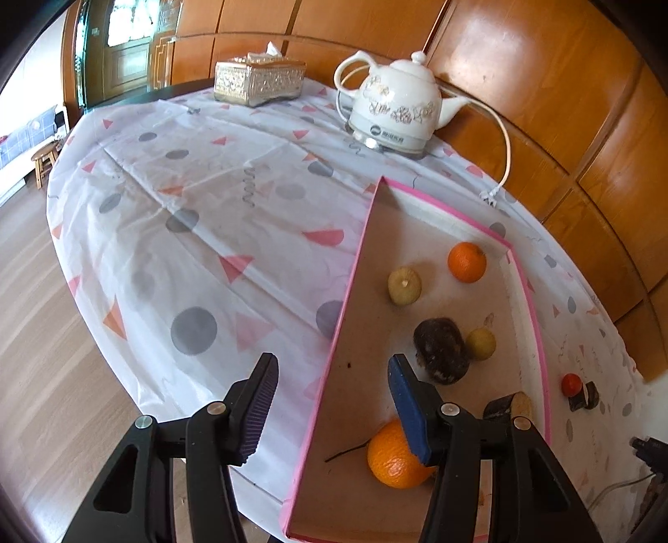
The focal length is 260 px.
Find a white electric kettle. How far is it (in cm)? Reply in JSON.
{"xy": [395, 113], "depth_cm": 32.3}
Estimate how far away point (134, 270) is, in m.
0.150
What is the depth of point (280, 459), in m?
0.118
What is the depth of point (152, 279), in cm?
15.1
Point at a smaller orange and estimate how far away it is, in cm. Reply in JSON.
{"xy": [466, 262], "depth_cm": 21.0}
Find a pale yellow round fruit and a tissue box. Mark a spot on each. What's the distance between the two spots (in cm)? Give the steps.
Pale yellow round fruit: pixel (404, 285), depth ≈ 17.8 cm
Tissue box: pixel (259, 82), depth ≈ 35.4 cm
Gap across the image ≈ 43.7 cm
Depth gap = 35.4 - 17.8 = 17.6 cm
Straight-line distance = √(gap across the image² + depth gap²) = √(43.7² + 17.6²) = 47.1 cm
